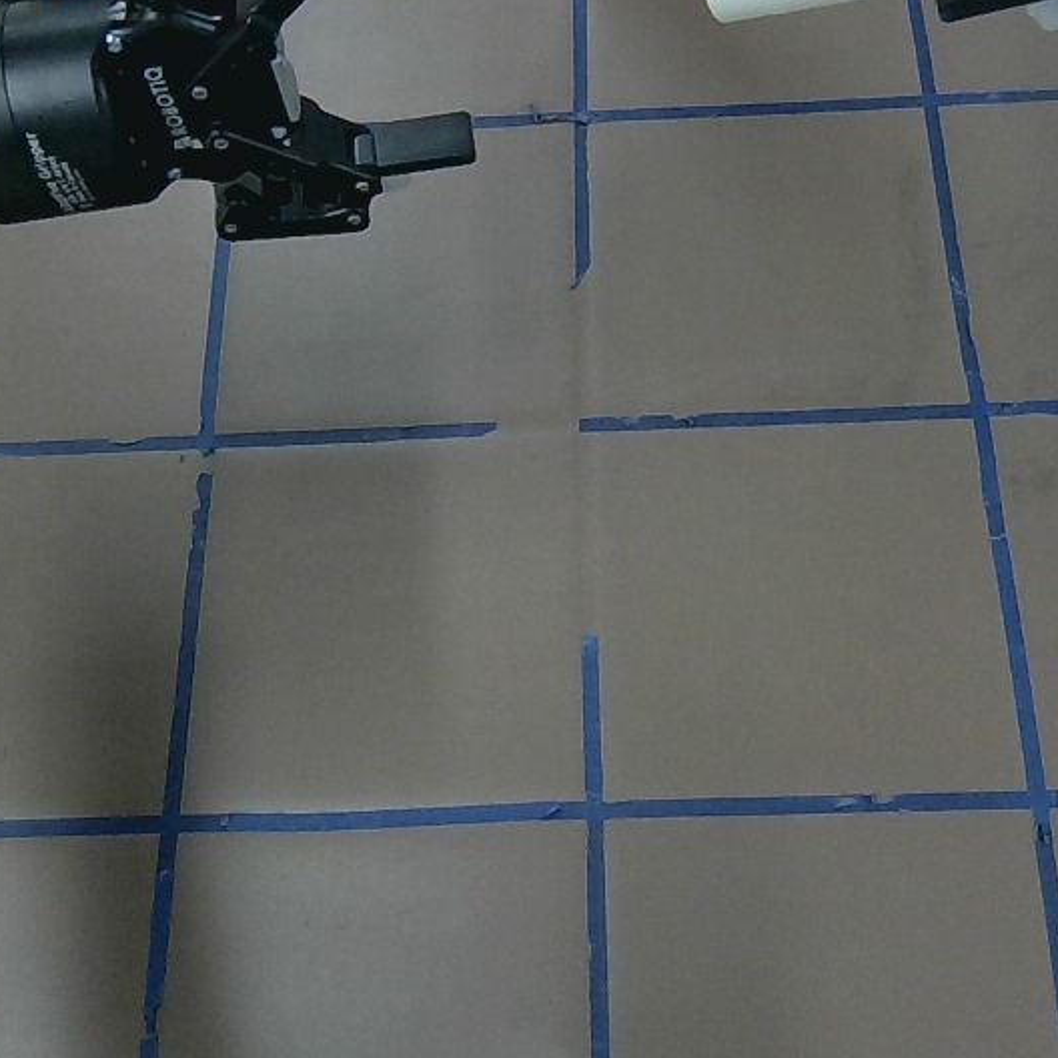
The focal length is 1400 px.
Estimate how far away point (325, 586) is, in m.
0.851
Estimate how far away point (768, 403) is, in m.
0.885
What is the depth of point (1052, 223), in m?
0.927
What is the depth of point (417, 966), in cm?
75.6
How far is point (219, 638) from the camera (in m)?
0.839
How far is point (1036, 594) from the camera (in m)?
0.826
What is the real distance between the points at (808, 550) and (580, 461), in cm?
14.9
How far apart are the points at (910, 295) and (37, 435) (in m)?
0.572
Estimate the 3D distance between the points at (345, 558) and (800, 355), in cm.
31.5
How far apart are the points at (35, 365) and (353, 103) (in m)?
0.285
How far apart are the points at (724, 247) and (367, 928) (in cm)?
48.4
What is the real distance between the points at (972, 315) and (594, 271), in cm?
24.7
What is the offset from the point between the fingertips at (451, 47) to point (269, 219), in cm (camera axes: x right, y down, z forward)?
-7.4, 5.3, 4.7
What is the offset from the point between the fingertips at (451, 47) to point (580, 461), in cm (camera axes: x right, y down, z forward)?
5.2, 15.0, 37.4
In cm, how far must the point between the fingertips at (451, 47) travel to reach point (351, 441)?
42.7
